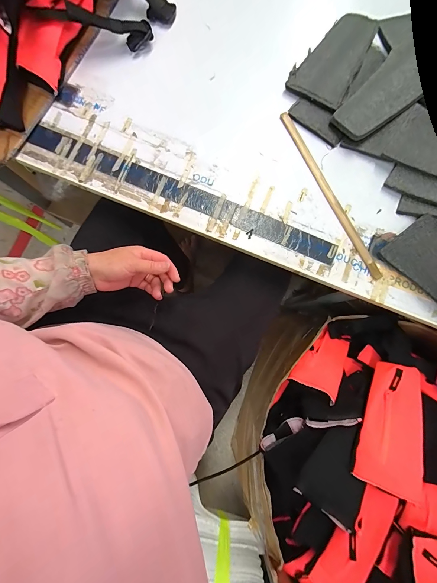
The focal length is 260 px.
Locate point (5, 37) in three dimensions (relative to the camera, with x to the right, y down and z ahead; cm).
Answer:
(-35.6, -42.5, 42.8)

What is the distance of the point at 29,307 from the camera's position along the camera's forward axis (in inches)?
14.02

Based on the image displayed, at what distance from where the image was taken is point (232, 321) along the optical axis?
486mm

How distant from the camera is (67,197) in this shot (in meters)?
1.054

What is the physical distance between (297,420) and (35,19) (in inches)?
34.69

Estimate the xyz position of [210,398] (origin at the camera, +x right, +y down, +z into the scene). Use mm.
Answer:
(-14, 182, 434)

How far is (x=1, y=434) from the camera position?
0.168m

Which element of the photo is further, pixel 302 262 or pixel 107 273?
pixel 302 262

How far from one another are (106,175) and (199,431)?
0.456m

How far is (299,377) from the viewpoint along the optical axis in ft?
1.830

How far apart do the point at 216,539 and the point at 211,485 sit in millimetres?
346

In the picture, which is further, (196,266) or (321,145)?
(196,266)

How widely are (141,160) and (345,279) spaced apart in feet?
1.370

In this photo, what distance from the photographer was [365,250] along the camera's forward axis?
17.40 inches

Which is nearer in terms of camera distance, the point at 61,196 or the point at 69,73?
the point at 69,73

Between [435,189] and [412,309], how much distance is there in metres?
0.204

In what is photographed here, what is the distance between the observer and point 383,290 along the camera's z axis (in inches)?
17.08

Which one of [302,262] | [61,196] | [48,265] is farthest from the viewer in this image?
[61,196]

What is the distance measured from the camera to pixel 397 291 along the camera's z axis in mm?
433

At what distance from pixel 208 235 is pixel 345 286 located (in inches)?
9.87

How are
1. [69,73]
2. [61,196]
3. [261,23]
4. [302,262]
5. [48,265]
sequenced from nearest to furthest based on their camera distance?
[48,265] → [302,262] → [69,73] → [261,23] → [61,196]

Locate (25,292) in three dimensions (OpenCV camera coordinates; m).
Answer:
(-0.258, 0.001, 0.342)

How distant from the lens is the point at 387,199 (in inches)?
17.91
